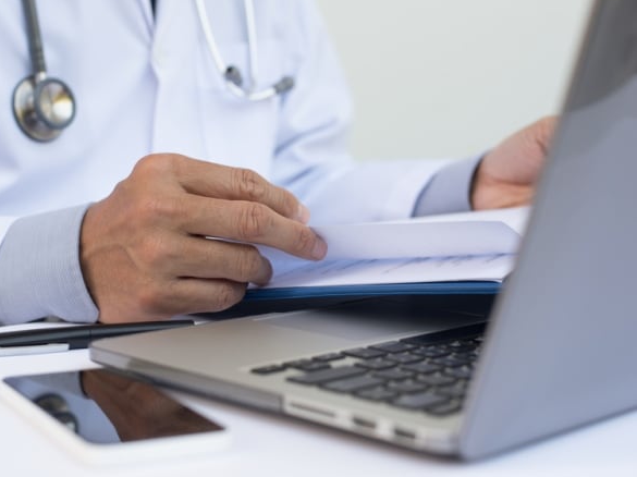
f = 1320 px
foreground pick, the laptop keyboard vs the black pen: the laptop keyboard
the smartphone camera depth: 598 mm
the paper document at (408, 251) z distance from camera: 794 mm
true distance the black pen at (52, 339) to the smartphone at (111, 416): 182 mm
